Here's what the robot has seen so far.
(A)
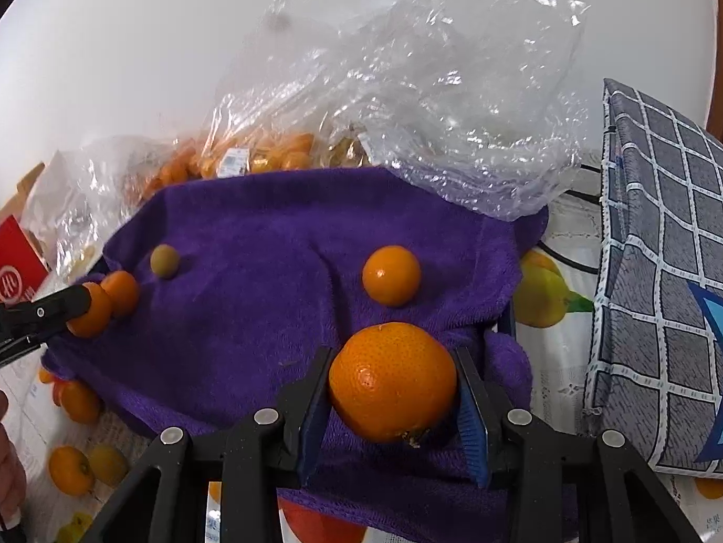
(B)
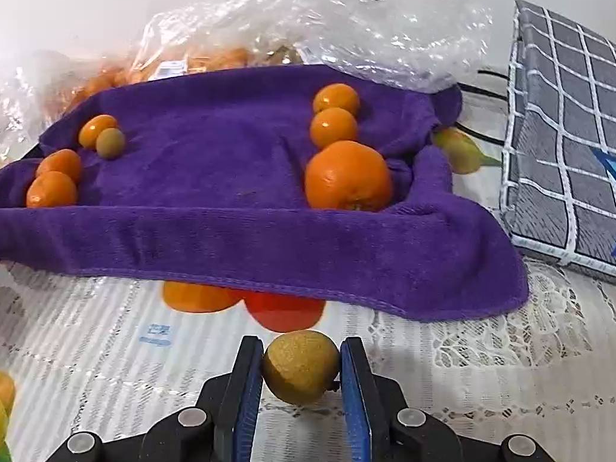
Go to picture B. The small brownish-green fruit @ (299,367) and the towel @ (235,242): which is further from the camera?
towel
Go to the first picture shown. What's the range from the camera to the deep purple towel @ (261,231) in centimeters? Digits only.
24.8
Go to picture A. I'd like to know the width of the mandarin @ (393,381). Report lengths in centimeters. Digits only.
3.9
